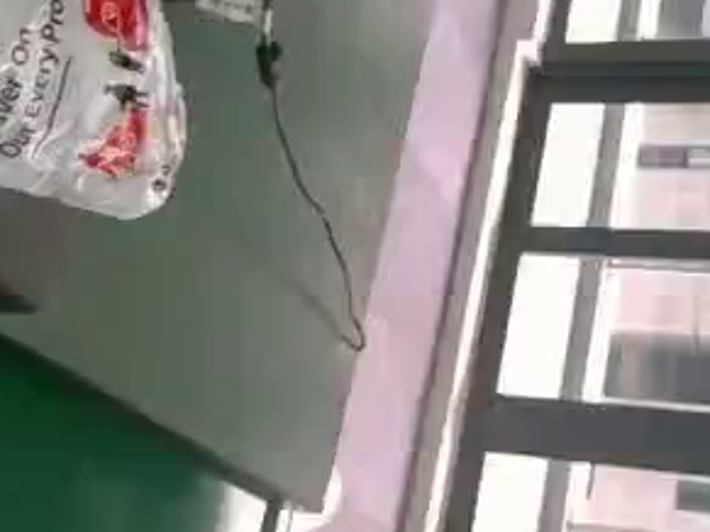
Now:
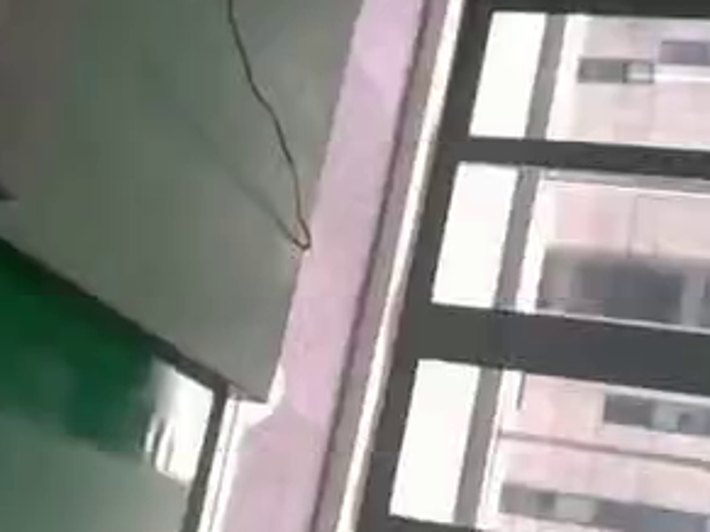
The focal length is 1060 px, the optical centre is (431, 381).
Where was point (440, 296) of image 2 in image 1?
[504, 388]
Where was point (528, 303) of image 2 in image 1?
[594, 392]
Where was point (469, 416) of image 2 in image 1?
[538, 509]
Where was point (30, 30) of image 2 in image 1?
hidden
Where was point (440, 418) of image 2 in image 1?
[508, 513]
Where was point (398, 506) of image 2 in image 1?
out of view
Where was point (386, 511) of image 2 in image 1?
out of view
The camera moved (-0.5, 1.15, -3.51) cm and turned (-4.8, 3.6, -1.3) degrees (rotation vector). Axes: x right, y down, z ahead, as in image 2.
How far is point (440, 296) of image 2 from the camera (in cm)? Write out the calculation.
In image 1: (504, 388)
Lens distortion: small
Corrected for the turn = (504, 388) rotated by (4.8, -3.6, 1.3) degrees = (438, 300)
Disparity in y = 300 − 296 = 4 px, too small to triangulate
Depth ≈ 343.3 cm
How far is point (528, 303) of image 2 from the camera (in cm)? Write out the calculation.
In image 1: (594, 392)
Lens distortion: small
Corrected for the turn = (594, 392) rotated by (4.8, -3.6, 1.3) degrees = (527, 306)
Disparity in y = 306 − 303 = 3 px, too small to triangulate
Depth ≈ 338.5 cm
